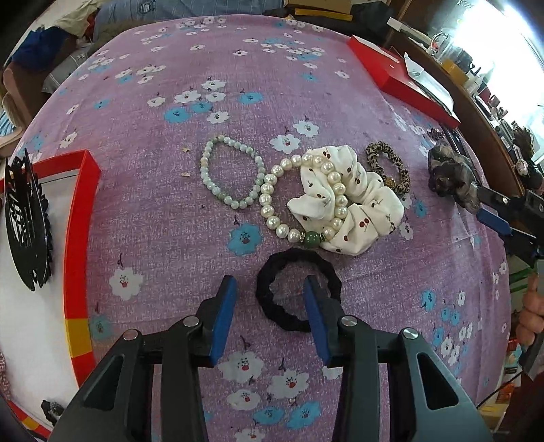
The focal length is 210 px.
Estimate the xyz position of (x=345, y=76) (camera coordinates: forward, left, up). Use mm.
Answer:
(255, -120, 242)

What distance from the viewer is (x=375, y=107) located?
0.235 m

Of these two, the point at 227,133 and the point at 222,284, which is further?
the point at 227,133

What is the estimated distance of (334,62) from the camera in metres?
0.270

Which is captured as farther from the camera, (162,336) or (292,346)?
(292,346)

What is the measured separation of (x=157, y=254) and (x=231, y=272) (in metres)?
0.052

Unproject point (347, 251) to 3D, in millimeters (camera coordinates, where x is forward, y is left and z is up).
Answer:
(130, -51, -16)

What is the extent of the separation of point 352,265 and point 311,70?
0.275 meters

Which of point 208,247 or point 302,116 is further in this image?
point 302,116

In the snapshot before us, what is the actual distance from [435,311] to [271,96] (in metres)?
0.283

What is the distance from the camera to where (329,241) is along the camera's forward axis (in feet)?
0.453

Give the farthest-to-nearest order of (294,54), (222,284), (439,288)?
1. (294,54)
2. (439,288)
3. (222,284)

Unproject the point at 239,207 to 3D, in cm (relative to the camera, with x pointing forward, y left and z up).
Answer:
(14.6, 2.2, 1.4)

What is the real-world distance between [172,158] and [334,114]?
0.584ft

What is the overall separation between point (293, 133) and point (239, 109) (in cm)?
5.9

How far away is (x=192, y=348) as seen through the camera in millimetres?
66

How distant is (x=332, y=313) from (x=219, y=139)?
0.507 feet

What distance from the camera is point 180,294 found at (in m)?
0.118

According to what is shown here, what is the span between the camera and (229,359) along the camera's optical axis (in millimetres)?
110

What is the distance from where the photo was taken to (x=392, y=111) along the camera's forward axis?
0.801ft

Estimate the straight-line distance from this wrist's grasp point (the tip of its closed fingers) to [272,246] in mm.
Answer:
24

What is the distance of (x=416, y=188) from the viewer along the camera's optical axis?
0.636 ft

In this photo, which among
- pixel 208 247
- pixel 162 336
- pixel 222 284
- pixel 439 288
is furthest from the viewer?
pixel 439 288

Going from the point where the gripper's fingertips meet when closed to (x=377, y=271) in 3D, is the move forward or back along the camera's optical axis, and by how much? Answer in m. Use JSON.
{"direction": "forward", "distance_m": 0.019}

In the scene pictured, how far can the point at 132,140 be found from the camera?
148 mm

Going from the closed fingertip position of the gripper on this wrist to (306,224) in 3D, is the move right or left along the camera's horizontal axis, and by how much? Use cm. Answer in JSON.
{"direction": "right", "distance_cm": 2.5}

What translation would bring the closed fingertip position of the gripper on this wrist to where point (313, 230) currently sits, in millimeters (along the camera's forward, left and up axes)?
(12, -30, 33)
